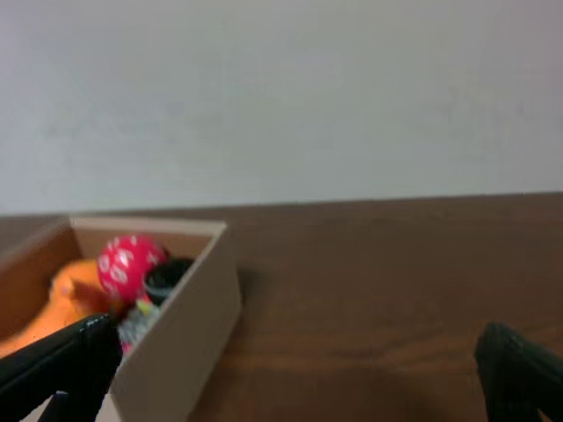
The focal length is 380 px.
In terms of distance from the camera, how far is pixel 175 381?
27.2 cm

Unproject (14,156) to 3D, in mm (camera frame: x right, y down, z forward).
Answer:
(-449, -92, 652)

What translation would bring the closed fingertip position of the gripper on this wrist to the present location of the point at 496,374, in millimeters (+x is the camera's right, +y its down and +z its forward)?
(46, 3, -11)

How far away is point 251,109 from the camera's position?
0.583m

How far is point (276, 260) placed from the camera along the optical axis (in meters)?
0.486

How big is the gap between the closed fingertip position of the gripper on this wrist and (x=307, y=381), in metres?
0.246

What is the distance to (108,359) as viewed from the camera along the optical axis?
0.312ft

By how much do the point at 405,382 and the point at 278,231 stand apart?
292 mm

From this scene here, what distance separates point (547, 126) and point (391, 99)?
242mm

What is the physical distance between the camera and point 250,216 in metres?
0.611

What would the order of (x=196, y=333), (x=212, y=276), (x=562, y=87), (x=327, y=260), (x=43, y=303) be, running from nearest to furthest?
1. (x=196, y=333)
2. (x=212, y=276)
3. (x=43, y=303)
4. (x=327, y=260)
5. (x=562, y=87)

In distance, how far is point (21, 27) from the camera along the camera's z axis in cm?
56.0

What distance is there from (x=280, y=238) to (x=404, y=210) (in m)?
0.201

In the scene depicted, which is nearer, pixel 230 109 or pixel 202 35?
pixel 202 35

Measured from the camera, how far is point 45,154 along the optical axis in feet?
2.116

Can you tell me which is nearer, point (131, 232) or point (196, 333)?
point (196, 333)

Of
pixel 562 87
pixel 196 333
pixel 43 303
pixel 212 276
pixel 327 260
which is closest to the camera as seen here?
pixel 196 333

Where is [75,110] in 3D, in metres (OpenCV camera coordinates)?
(-0.324, -0.158, 0.607)

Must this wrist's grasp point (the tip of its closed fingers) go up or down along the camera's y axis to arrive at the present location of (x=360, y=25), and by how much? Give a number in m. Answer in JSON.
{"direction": "up", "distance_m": 0.292}

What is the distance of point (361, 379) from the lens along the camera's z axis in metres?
0.311

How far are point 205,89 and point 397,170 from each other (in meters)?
0.323

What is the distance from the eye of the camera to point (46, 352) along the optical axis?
76mm

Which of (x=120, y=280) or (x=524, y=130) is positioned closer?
(x=120, y=280)

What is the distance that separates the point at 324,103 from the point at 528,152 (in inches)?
12.93

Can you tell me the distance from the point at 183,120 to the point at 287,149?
16.9 cm

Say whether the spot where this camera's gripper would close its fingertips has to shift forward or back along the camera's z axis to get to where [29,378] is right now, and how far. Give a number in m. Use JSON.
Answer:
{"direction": "back", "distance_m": 0.025}

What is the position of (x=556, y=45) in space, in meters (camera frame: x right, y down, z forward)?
(0.382, -0.231, 0.509)
